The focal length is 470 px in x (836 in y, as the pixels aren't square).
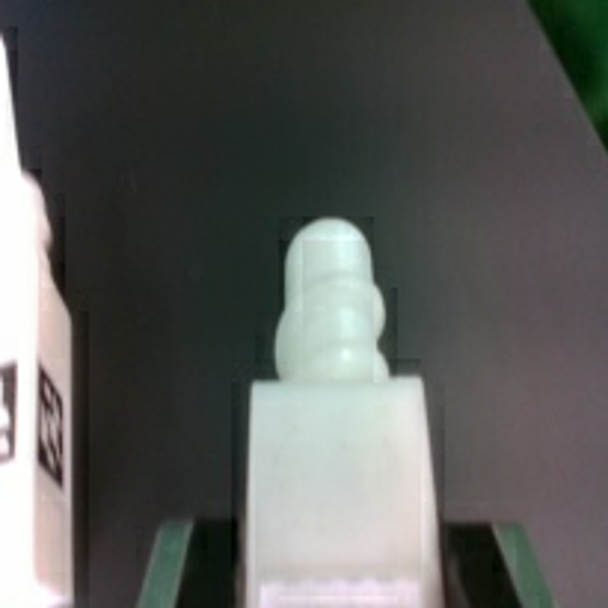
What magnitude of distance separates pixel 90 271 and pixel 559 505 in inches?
7.46

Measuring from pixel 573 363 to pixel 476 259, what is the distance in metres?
0.044

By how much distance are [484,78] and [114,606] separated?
20.8 cm

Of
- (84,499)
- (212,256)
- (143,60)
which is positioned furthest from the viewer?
(143,60)

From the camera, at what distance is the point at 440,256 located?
20.3 cm

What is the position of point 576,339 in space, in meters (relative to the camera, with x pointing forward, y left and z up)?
(0.193, -0.112, -0.008)

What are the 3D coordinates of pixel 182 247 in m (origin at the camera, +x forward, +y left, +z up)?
(0.199, 0.051, 0.013)

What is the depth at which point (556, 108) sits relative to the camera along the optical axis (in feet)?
0.749

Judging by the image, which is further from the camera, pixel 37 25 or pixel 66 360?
pixel 37 25

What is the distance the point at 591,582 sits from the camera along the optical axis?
0.165 m

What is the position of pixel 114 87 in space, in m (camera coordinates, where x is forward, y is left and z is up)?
(0.222, 0.089, 0.057)

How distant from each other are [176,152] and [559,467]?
0.572 feet

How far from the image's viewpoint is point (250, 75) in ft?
0.746

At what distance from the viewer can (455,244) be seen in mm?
205

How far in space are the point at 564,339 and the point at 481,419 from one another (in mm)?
43

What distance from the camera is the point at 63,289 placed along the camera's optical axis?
0.191 meters

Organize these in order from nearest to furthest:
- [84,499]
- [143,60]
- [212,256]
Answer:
1. [84,499]
2. [212,256]
3. [143,60]

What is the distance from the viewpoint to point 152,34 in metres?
0.232

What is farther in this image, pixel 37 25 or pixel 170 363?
pixel 37 25

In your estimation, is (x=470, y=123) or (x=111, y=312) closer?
(x=111, y=312)

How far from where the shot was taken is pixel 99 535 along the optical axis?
164mm

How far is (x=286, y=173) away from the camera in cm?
21.2
